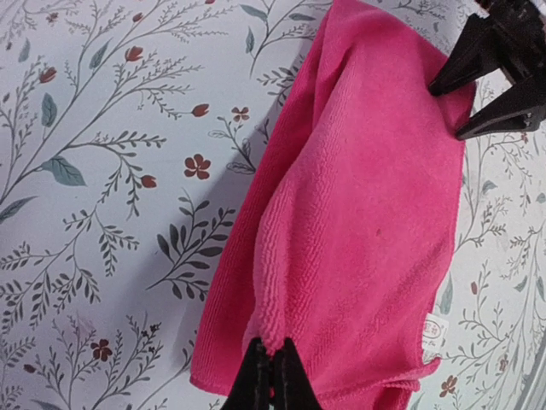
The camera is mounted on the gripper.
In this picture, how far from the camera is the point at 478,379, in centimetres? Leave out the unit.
17.4
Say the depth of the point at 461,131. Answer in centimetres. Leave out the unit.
18.8
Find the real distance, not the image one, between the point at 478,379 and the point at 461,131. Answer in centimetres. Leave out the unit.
21.0
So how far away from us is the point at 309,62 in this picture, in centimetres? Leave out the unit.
18.8
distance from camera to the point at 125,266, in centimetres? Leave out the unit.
15.3
